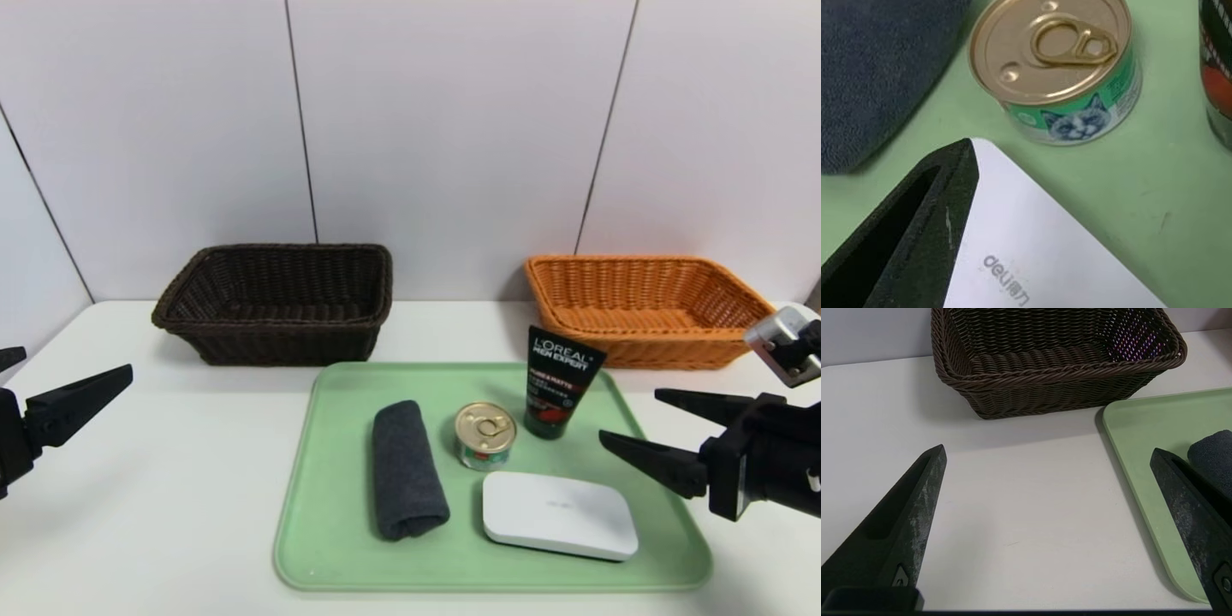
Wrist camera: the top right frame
Q: Estimate depth: the can at (x=1054, y=56). In centimetres, please. No need to be exact.
A: 25 centimeters.
Q: Which one's further back, the spot at pixel (x=1049, y=277) or the spot at pixel (x=930, y=198)?
A: The spot at pixel (x=1049, y=277).
Q: What is the distance between the camera and the spot at pixel (x=1046, y=212)? In centimetres, please. No need to be exact.
A: 22 centimeters.
Q: I'd like the distance from the camera to the spot at pixel (x=1061, y=73). In centimetres, please. No need to be exact.
A: 24 centimeters.
